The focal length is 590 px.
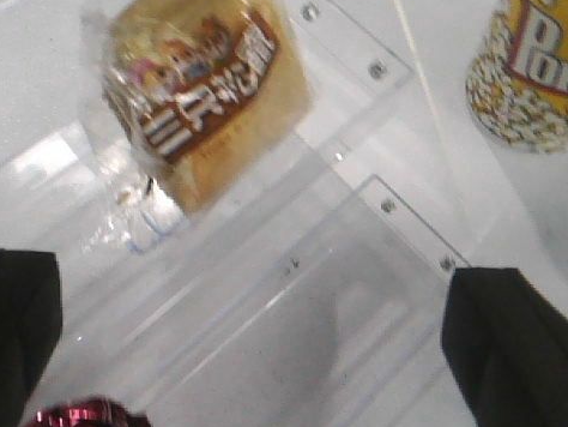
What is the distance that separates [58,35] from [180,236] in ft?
0.579

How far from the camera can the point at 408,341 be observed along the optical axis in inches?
13.43

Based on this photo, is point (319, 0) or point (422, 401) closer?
point (422, 401)

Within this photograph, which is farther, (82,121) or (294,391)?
(82,121)

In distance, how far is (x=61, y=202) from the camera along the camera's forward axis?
0.355m

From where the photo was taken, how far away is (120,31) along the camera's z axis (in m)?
0.200

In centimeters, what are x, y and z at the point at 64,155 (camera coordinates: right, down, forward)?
(-13.9, -3.7, 36.7)

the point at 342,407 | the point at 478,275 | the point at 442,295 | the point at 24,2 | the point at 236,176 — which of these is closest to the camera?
the point at 478,275

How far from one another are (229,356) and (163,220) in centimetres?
12.3

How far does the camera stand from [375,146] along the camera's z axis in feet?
1.270

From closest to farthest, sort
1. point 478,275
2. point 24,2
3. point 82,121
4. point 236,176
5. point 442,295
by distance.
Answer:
1. point 478,275
2. point 236,176
3. point 442,295
4. point 82,121
5. point 24,2

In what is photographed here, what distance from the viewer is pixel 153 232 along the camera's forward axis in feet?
0.764

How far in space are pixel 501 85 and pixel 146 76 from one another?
24.2 centimetres

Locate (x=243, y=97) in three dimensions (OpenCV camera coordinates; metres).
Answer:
(-0.014, -0.041, 0.204)

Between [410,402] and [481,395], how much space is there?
249mm

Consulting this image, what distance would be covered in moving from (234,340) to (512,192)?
0.198 m

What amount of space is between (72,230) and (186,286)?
0.251 ft

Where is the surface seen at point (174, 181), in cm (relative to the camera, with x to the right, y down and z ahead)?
(-4.1, -1.2, 21.7)

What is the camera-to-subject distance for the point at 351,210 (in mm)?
368

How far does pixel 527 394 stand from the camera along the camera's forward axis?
0.079 meters

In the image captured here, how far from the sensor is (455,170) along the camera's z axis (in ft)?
1.261

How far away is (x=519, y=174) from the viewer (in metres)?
0.386

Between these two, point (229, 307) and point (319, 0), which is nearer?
point (229, 307)
